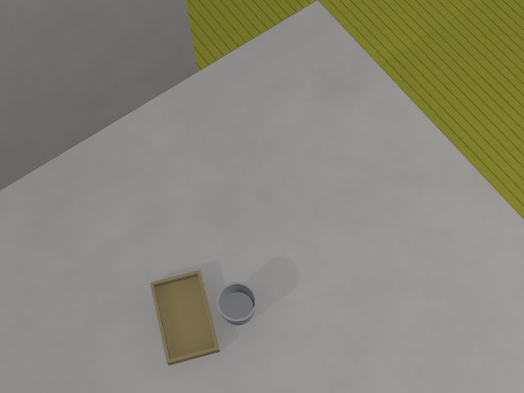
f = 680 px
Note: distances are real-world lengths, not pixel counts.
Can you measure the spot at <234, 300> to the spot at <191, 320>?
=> 38 mm
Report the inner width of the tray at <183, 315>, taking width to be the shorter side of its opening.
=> 36 mm
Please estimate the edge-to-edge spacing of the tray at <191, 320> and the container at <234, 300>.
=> 8 mm
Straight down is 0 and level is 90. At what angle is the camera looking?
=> 23 deg
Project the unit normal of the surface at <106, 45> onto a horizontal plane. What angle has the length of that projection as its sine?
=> 90 deg
